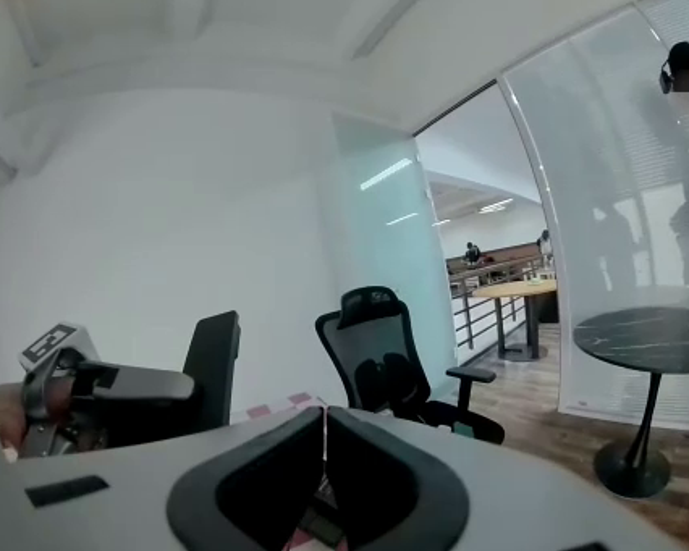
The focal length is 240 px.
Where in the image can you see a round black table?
(654, 341)

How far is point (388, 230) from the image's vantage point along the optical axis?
1.754 meters

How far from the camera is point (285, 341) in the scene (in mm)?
1325

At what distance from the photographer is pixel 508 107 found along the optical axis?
133.7 cm

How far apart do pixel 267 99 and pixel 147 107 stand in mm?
770

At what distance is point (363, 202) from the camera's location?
167.6cm

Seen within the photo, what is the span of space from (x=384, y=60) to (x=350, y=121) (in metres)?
1.040

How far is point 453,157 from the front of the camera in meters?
2.294

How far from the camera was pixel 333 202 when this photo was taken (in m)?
1.570

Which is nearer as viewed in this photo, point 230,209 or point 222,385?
point 222,385

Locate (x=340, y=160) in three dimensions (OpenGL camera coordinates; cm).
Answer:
(-2.0, 80.3, -162.8)

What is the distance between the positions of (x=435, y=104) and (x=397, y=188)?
799 millimetres

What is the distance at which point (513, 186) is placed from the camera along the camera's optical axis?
2397mm

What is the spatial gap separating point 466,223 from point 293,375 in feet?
10.837

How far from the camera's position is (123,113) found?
0.958m

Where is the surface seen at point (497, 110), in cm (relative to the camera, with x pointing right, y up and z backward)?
(118.4, 126.1, -153.5)

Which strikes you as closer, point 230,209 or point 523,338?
point 230,209

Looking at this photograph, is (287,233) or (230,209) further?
(287,233)
